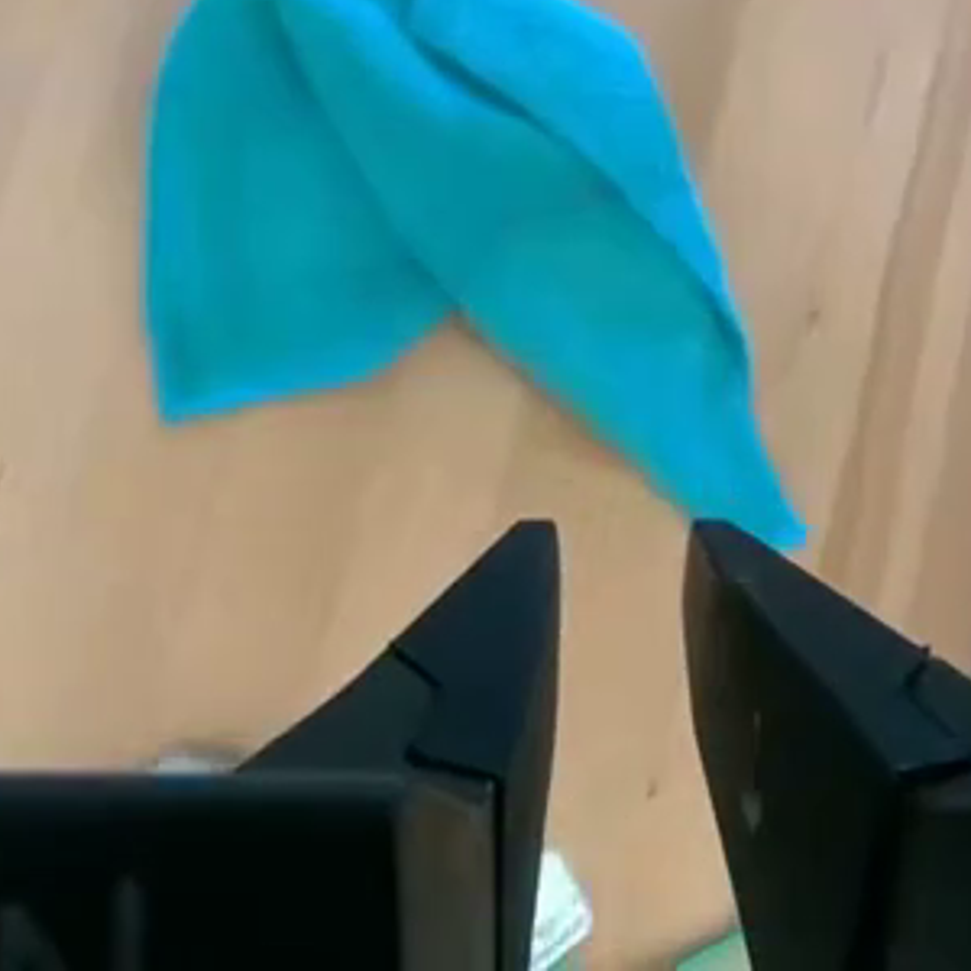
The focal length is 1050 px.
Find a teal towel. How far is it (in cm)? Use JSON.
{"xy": [415, 166], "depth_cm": 35.9}
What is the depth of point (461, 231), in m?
0.368
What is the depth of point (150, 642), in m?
0.344
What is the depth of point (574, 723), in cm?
39.1
